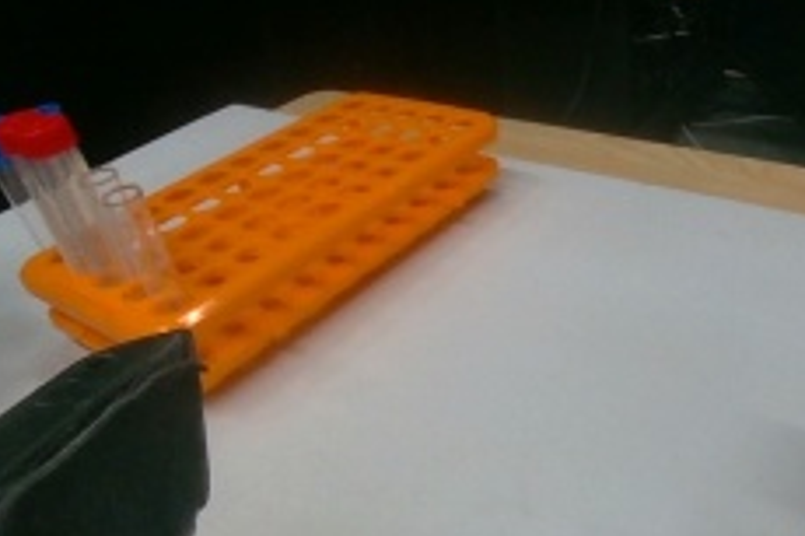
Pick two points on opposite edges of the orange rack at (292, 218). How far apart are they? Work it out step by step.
Physical span: about 24.2 cm
Edge pixels: (85, 342), (495, 130)
Span in the image = sqrt((495 - 85)^2 + (342 - 130)^2) = 462 px
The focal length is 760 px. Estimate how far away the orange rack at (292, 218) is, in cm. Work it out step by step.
Depth = focal length * physical span / span in the image = 760 * 24.2 / 462 = 39.8 cm
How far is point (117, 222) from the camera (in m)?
0.303
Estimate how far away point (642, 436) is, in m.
0.295
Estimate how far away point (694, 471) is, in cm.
27.8
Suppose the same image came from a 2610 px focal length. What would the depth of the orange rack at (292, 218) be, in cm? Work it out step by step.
Depth = focal length * physical span / span in the image = 2610 * 24.2 / 462 = 136.7 cm
